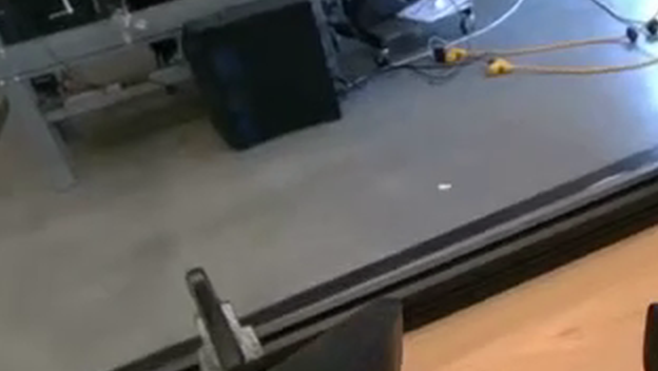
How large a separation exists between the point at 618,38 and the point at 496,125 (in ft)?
2.981

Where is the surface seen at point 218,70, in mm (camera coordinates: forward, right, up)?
(2719, -400, 431)

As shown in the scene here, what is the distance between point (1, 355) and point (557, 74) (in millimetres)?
2161

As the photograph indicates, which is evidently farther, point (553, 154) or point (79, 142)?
point (79, 142)

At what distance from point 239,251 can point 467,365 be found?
191.3cm

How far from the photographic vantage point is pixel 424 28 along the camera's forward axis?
11.020ft

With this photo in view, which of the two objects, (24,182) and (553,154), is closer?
(553,154)

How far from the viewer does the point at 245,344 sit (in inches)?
11.49

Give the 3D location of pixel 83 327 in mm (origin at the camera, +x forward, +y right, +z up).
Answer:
(2028, -665, -398)

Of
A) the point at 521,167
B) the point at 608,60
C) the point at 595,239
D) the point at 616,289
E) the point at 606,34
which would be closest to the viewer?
the point at 616,289

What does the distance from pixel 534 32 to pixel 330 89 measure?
3.701 ft

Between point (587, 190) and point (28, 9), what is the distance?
279.2 centimetres

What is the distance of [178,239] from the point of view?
2335mm

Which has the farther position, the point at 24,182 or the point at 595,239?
the point at 24,182

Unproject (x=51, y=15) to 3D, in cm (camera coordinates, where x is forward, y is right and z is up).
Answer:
(277.5, -100.1, 62.4)

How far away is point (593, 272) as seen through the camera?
30.7 cm

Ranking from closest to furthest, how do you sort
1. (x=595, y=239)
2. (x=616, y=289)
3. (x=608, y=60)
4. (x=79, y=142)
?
(x=616, y=289) < (x=595, y=239) < (x=608, y=60) < (x=79, y=142)

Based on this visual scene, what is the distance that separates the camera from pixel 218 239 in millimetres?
2264

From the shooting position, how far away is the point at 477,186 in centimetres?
212.9

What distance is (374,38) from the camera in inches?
132.75

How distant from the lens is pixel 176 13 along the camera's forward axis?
2718mm

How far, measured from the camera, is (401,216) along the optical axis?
6.876 feet

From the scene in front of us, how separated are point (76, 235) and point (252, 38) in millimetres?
940
